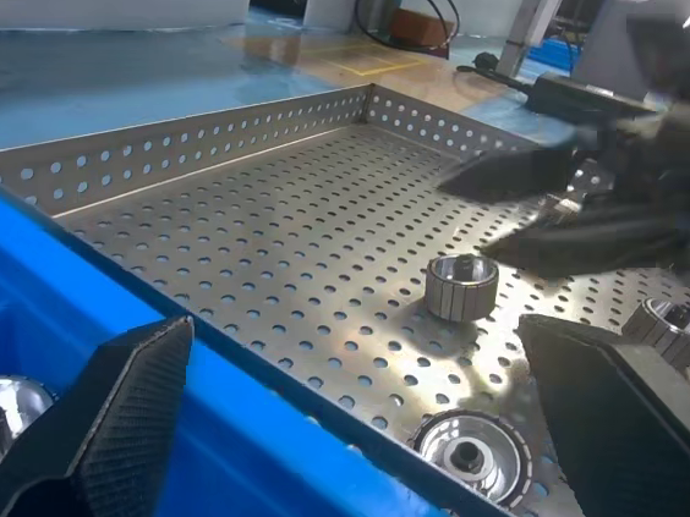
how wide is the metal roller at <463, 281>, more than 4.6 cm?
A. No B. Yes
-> A
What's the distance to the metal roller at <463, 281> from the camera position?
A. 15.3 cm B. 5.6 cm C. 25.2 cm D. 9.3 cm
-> C
